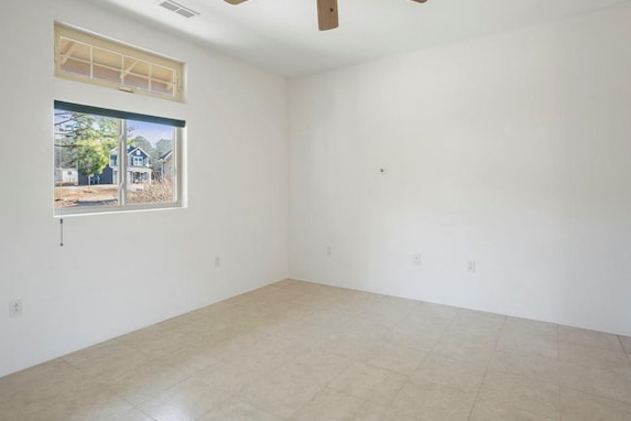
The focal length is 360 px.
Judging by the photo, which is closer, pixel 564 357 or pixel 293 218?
pixel 564 357

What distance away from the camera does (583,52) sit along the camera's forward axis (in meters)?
3.21

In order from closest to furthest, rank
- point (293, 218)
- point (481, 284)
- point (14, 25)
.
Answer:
point (14, 25)
point (481, 284)
point (293, 218)

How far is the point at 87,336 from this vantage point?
2889 millimetres

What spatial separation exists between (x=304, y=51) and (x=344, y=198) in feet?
5.95

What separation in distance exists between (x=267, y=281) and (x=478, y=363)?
9.29 ft

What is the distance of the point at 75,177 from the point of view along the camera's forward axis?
293 cm

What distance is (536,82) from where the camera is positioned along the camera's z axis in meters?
3.40

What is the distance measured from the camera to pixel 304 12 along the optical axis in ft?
10.2

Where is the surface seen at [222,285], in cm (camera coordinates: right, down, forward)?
(-107, 88, 413)

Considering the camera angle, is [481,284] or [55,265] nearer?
[55,265]

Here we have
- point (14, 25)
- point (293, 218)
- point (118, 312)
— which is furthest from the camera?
point (293, 218)

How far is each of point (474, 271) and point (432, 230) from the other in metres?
0.60

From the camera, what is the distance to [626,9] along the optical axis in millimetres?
3039

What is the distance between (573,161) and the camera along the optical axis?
3.28 m

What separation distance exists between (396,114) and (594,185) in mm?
2025

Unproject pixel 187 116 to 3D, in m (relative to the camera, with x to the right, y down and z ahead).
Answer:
(-1.32, -0.97, 3.69)

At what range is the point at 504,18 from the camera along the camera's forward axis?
10.7 feet

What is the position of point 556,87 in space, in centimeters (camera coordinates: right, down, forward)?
(221, -112, 332)

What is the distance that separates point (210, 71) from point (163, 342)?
280 centimetres

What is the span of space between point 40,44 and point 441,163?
371 cm

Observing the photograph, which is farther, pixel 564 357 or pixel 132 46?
pixel 132 46

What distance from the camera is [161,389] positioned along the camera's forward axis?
7.46ft
